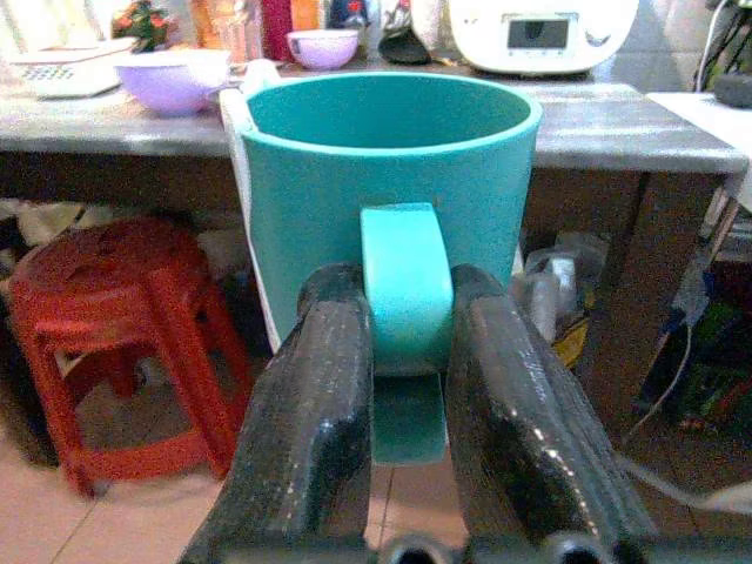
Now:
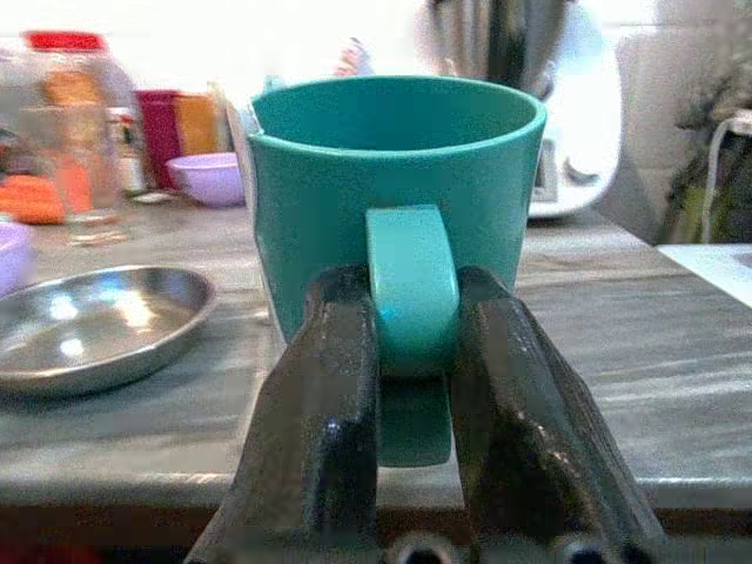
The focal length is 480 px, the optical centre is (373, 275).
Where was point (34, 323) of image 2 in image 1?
hidden
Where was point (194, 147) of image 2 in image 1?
[302, 23]
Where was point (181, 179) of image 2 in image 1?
[296, 46]
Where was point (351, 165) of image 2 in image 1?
moved
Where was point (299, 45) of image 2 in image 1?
out of view
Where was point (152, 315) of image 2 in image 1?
hidden
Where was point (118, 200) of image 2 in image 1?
[258, 54]
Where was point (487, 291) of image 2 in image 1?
on the gripper
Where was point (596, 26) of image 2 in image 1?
out of view
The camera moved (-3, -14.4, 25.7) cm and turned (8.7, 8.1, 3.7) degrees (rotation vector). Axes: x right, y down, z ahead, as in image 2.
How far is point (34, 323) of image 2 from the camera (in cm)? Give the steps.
Match in image 1: hidden, so can't triangulate
Depth by eye ≈ 32.3 cm
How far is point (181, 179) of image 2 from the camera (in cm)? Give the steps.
Match in image 1: (296, 46)
Lens distortion: small
Without the rotation = (296, 46) rotated by (-8.7, -8.1, -3.7) degrees = (219, 131)
Disparity in y = 131 - 179 = -48 px
Pixels from centre = 131 - 275 = -144 px
Depth = (focal length * move down - pixels from centre * move ahead) / disparity = (480 * (-14.4) - (-144) * 25.7) / (-48) = (-6912 - (-3700.8)) / (-48) = -3211.2 / (-48) = 66.9 cm
